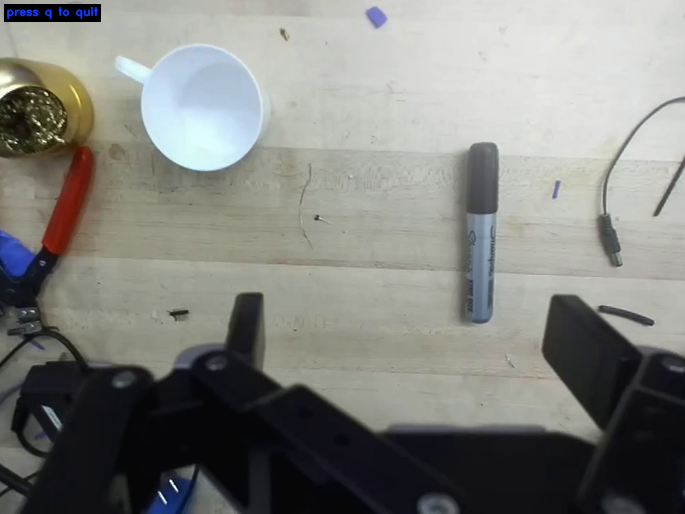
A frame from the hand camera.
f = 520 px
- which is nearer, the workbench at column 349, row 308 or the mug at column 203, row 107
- the mug
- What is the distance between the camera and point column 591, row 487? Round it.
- 8 centimetres
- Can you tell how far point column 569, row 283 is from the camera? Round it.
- 43 centimetres
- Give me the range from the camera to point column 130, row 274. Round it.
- 41 centimetres
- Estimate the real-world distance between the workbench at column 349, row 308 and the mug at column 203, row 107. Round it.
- 20 centimetres
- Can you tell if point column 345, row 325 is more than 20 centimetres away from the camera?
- yes
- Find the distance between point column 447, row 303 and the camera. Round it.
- 43 centimetres
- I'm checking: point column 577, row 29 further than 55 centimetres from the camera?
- no
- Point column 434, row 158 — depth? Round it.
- 40 centimetres
